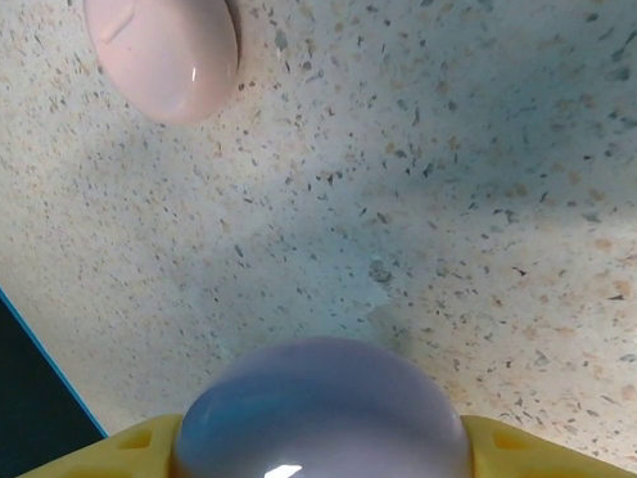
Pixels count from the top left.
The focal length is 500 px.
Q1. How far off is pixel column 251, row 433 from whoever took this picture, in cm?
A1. 6.8 cm.

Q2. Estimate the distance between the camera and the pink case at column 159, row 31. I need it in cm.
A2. 12.9 cm.

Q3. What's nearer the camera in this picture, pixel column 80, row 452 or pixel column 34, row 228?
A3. Pixel column 80, row 452.

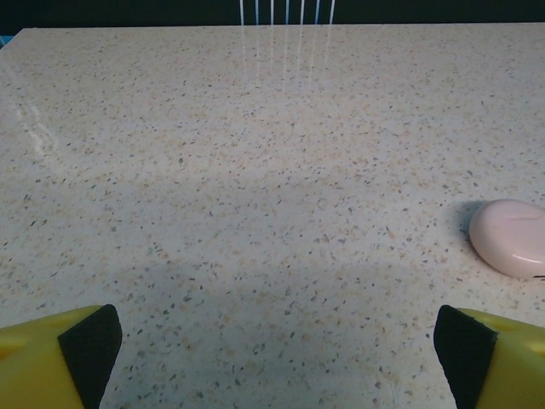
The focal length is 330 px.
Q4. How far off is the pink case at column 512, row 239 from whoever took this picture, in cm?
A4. 17.8 cm.

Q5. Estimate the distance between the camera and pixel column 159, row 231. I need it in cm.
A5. 20.4 cm.

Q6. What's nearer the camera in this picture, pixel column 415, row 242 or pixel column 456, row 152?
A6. Pixel column 415, row 242.

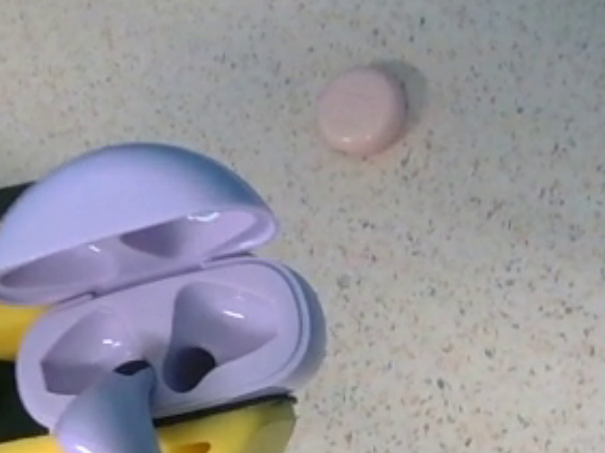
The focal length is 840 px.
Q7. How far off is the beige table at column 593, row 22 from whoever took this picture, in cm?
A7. 44.0 cm.

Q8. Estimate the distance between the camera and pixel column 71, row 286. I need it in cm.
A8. 12.9 cm.

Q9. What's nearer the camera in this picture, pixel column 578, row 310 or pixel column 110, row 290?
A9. Pixel column 110, row 290.

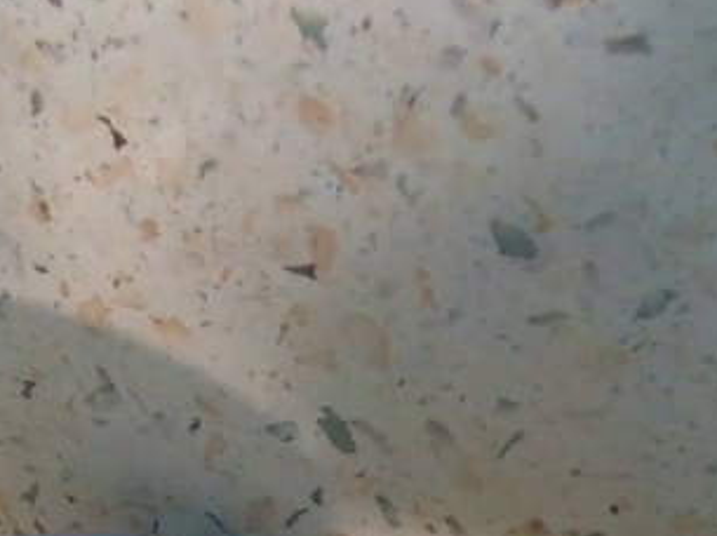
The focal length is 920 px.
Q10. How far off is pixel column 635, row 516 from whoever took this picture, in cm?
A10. 7.8 cm.

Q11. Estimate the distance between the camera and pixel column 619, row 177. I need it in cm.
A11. 7.1 cm.

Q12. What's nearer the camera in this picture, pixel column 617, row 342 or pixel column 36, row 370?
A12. Pixel column 617, row 342.

